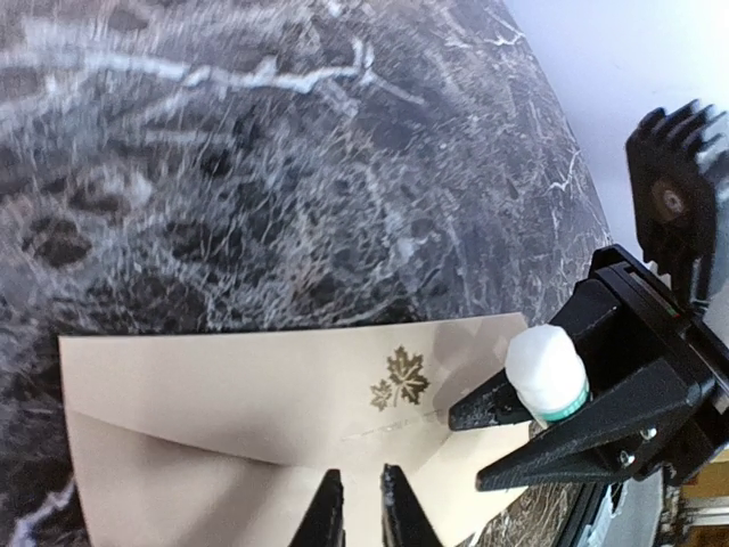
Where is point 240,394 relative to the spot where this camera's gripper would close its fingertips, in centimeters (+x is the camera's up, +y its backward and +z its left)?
(1.9, -1.5, 3.6)

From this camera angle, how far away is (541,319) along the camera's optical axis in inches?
9.72

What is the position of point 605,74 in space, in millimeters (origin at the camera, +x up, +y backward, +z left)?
(288, -431, -360)

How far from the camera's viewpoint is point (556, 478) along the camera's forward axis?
0.12 metres

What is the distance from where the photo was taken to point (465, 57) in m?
0.27

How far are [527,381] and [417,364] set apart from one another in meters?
0.06

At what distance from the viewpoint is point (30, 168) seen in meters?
0.08

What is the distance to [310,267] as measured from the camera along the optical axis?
5.31 inches

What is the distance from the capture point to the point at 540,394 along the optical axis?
10.0 cm

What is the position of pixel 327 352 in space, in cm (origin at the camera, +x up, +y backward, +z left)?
(-2.6, -13.0, 0.9)

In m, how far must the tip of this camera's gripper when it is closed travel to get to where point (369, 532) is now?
0.05

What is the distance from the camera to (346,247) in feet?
0.48

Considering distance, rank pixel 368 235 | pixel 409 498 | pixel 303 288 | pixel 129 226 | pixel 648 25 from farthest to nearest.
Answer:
pixel 648 25
pixel 368 235
pixel 303 288
pixel 129 226
pixel 409 498

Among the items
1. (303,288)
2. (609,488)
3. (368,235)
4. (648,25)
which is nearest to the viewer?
(303,288)

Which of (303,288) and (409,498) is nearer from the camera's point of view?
(409,498)

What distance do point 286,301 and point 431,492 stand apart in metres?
0.10

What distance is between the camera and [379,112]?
0.584 ft

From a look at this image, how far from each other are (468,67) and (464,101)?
50 mm

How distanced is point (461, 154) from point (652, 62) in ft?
1.46

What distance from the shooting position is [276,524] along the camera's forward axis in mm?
102

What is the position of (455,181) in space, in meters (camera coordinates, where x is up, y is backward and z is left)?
(0.051, -0.207, -0.055)

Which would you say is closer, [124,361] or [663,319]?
[124,361]

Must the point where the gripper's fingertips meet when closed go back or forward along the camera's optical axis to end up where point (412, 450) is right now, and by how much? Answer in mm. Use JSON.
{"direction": "forward", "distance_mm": 48}

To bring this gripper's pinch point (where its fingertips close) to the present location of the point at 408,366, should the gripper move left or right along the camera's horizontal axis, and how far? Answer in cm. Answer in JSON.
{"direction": "right", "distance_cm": 1.9}

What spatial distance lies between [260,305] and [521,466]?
98 mm

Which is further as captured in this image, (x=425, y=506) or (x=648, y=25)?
(x=648, y=25)

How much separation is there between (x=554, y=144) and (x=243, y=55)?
344 millimetres
